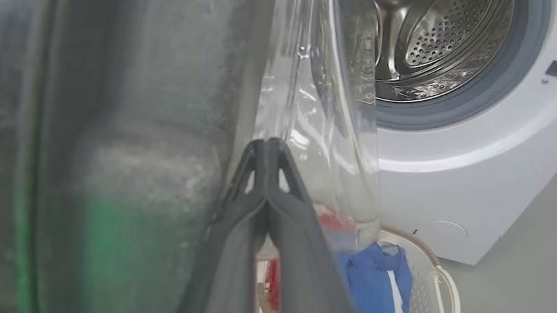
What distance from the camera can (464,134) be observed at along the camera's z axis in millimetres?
565

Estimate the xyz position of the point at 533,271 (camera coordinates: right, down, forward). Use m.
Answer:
(0.609, 0.276, 0.790)

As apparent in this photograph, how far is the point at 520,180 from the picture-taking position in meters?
0.580

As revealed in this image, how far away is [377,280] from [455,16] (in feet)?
2.188

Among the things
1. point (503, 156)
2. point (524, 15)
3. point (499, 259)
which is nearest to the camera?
point (524, 15)

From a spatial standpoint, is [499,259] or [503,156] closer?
[503,156]

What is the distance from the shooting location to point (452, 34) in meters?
0.814

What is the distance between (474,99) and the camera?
1.733 ft

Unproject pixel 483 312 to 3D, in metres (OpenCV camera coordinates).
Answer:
(0.422, 0.323, 0.694)

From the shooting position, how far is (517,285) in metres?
0.755

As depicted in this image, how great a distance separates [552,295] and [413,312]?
1.364 ft

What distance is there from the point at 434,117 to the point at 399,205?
202mm

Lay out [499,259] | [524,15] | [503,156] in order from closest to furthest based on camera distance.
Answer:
[524,15], [503,156], [499,259]

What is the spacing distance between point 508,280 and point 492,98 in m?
0.486

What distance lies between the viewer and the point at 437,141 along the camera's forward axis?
1.914 ft

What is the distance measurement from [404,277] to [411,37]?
59.6 centimetres

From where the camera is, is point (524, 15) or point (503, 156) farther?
point (503, 156)

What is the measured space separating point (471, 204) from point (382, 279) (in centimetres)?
23.8

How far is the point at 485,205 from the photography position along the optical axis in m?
0.629

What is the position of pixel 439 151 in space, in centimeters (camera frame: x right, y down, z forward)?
(28.9, -0.9, 59.3)

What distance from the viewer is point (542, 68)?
473mm

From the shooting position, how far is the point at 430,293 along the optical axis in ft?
1.875
